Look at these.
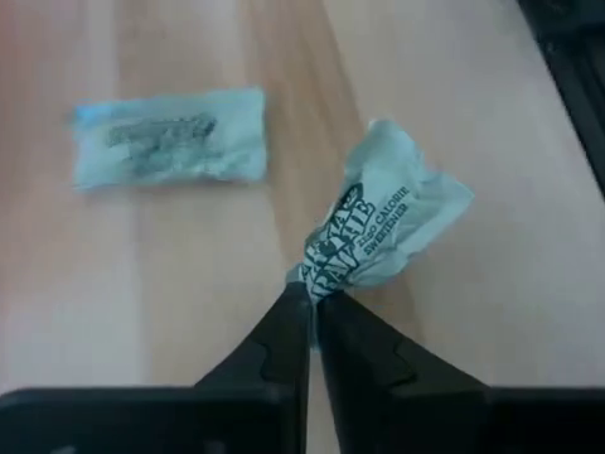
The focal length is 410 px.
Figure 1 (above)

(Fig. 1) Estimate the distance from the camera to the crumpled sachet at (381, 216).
9.9 cm
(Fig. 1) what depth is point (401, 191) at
9.9 cm
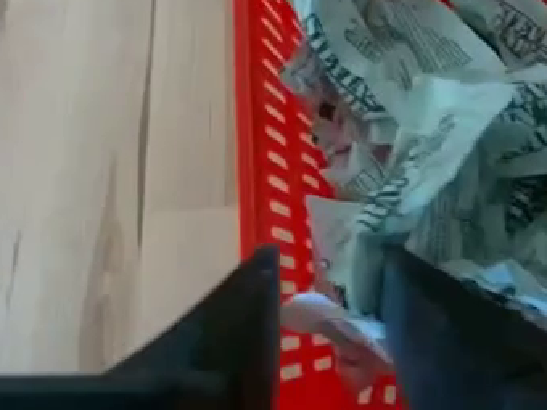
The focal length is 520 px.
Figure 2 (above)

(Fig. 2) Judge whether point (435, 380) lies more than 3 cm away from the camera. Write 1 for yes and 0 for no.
1
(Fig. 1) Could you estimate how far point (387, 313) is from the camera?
12.0 cm
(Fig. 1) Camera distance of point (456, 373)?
6.3 cm
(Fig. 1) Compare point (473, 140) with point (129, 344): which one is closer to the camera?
point (129, 344)
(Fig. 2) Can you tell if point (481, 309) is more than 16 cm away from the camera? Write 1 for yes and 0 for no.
0
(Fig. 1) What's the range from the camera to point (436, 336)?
11.9 cm
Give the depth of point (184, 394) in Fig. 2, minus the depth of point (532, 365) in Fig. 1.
-7.9 cm
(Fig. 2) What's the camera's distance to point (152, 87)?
21.4 cm
